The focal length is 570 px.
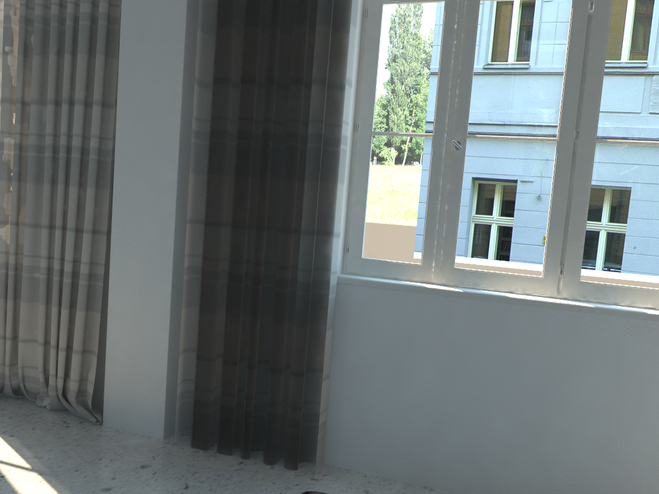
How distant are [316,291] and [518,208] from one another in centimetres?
99

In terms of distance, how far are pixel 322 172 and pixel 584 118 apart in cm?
115

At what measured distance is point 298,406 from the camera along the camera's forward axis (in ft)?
8.68

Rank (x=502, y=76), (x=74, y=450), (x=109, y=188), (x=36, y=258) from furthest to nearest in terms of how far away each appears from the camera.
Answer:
(x=36, y=258) > (x=109, y=188) > (x=74, y=450) > (x=502, y=76)

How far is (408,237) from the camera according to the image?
2.68 m

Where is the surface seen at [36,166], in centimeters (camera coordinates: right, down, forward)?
(-159, -48, 310)

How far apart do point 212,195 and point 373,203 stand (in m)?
0.77

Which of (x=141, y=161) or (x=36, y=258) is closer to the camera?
(x=141, y=161)

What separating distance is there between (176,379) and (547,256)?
75.6 inches

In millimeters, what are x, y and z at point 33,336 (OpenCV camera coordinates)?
(-1659, 462, 3194)

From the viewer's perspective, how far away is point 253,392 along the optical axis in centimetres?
273

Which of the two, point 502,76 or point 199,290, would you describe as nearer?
point 502,76

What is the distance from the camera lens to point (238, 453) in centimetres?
281

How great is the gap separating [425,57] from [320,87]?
51 cm

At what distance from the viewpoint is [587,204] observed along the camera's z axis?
7.96ft

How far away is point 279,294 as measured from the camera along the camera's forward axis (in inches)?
104

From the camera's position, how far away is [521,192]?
2.51 m

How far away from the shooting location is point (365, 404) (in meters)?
2.68

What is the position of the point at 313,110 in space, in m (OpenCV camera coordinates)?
(-0.07, -0.64, 2.54)

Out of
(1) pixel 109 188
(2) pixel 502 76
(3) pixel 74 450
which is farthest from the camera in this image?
(1) pixel 109 188

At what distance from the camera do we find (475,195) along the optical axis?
2574mm

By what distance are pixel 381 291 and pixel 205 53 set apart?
144cm

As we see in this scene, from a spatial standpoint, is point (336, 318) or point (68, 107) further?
point (68, 107)
